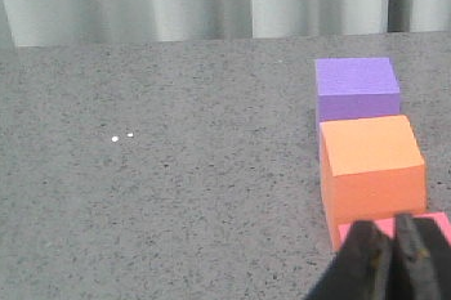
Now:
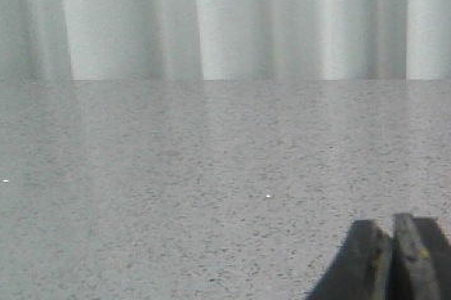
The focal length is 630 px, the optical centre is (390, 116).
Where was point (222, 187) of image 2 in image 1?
[40, 243]
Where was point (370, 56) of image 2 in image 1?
[210, 8]
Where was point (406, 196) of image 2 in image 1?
[244, 241]
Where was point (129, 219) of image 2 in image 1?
out of view
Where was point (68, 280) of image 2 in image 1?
out of view
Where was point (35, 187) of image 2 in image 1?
out of view
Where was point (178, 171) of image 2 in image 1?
out of view
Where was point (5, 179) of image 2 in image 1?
out of view
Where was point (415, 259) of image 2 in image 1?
on the gripper
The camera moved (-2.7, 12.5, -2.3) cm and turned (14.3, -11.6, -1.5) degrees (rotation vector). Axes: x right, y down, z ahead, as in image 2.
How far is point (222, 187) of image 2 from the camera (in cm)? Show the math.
In image 1: (40, 243)
Lens distortion: small
With the camera's turn undone = (40, 243) rotated by (-14.3, 11.6, 1.5) degrees = (167, 392)
Parallax in y = 392 - 187 = 205 px
Pixels from centre = 392 - 116 = 276 px
Depth = (focal length · move down - pixels from centre · move ahead) / parallax = (630 · 12.5 - 276 · (-2.3)) / 205 = (7875 - (-634.8)) / 205 = 8509.8 / 205 = 41.5 cm
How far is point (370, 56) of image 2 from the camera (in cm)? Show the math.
In image 1: (210, 8)
Lens distortion: small
With the camera's turn undone = (210, 8) rotated by (-14.3, 11.6, 1.5) degrees = (345, 165)
Parallax in y = 165 - 56 = 109 px
Pixels from centre = 165 - 116 = 49 px
Depth = (focal length · move down - pixels from centre · move ahead) / parallax = (630 · 12.5 - 49 · (-2.3)) / 109 = (7875 - (-112.7)) / 109 = 7987.7 / 109 = 73.3 cm
